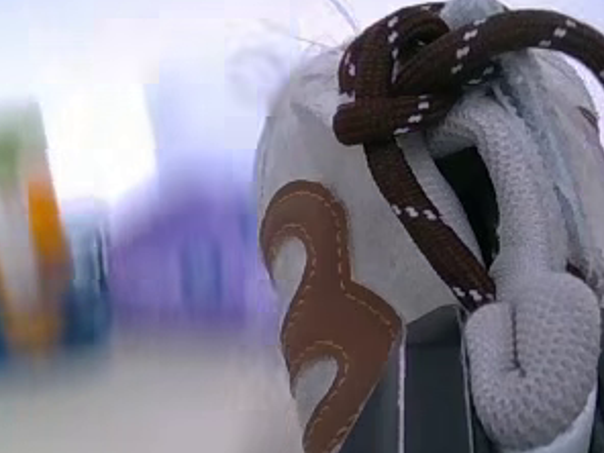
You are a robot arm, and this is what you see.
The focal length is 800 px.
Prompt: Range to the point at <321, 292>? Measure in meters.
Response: 0.126 metres

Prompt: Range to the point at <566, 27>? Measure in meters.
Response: 0.096 metres

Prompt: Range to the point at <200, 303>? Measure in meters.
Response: 0.440 metres

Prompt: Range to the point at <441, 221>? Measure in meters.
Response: 0.093 metres

